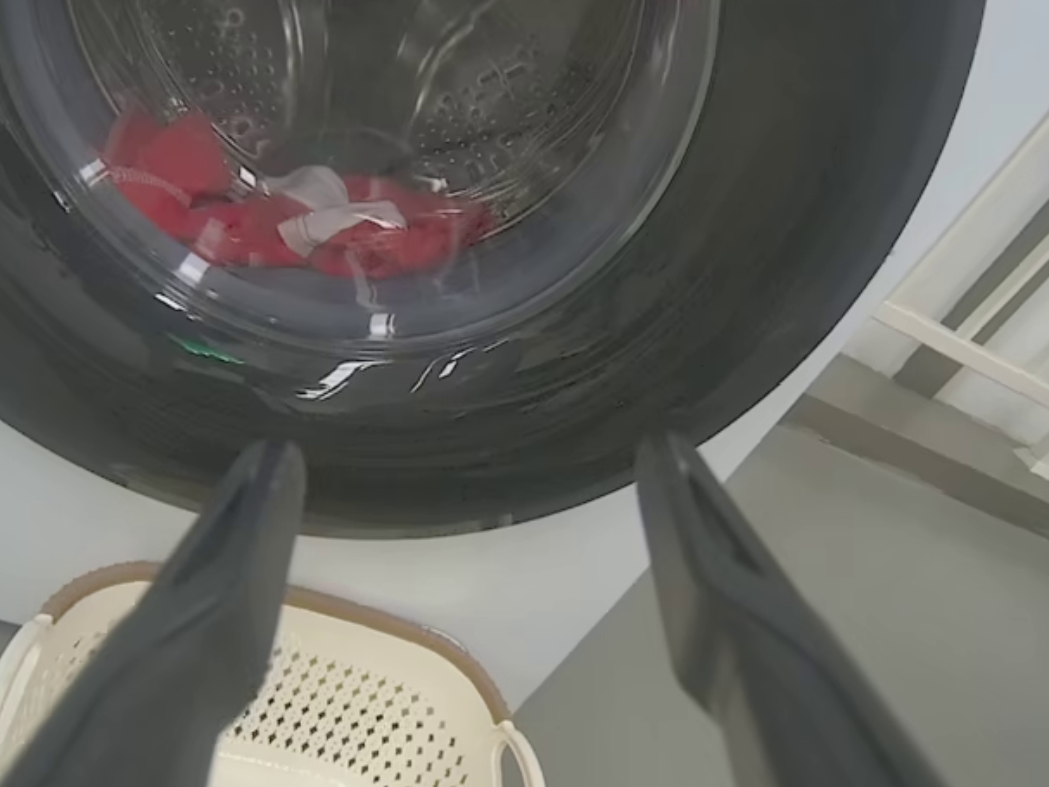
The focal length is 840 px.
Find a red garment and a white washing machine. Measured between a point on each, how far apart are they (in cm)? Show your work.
Red garment: pixel (332, 223), depth: about 48.5 cm
White washing machine: pixel (324, 85), depth: about 45.7 cm
Offset in the image plane: about 7.1 cm
Depth offset = 48.5 - 45.7 = 2.8 cm
Straight-line distance = sqrt(offset in the image plane^2 + depth offset^2) = sqrt(7.1^2 + 2.8^2) = 7.6 cm
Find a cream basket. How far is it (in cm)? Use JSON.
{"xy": [363, 751], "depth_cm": 60.4}
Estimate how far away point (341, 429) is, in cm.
43.3
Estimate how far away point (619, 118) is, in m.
0.407
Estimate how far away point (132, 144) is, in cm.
43.0
